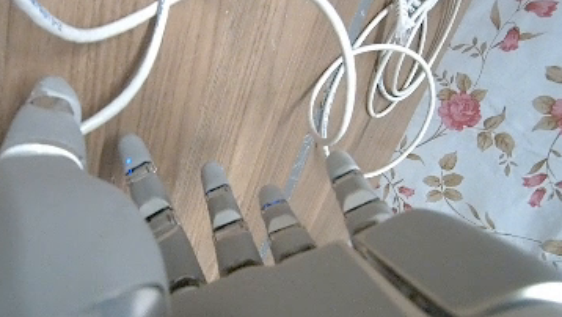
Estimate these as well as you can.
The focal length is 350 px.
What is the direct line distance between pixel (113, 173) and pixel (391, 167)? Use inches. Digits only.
19.0

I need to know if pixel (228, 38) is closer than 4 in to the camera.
No.

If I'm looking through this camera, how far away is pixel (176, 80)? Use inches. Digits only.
8.2

